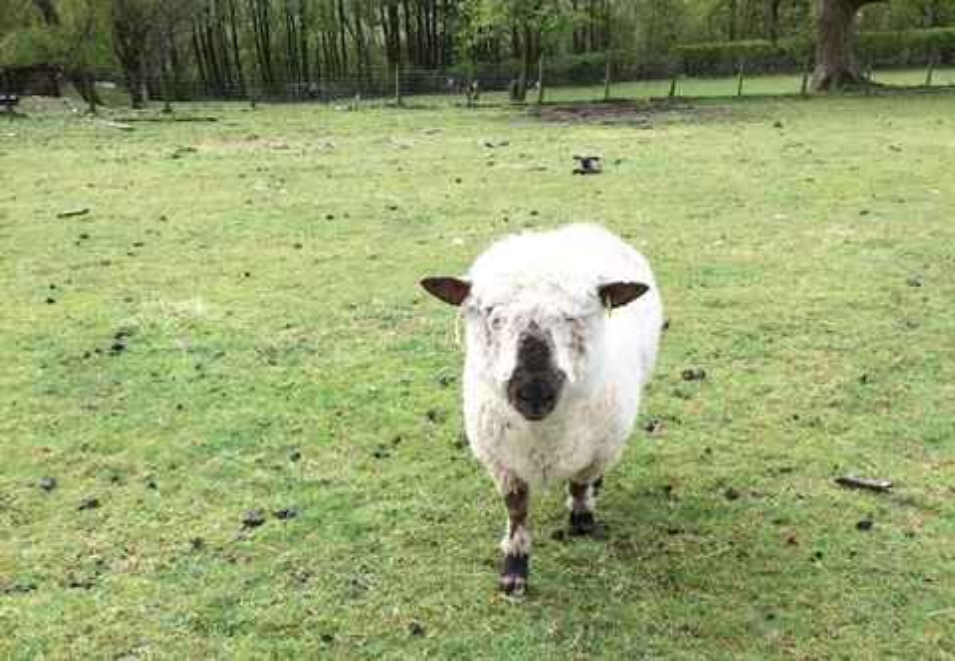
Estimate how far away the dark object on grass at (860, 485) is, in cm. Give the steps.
Edges: (834, 479), (892, 488)
Actual span: about 34.3 cm
Span in the image = sqrt((892 - 834)^2 + (488 - 479)^2) = 59 px
Focal length: about 890 px
Distance from the camera = focal length * actual span / span in the image = 890 * 34.3 / 59 = 517.4 cm
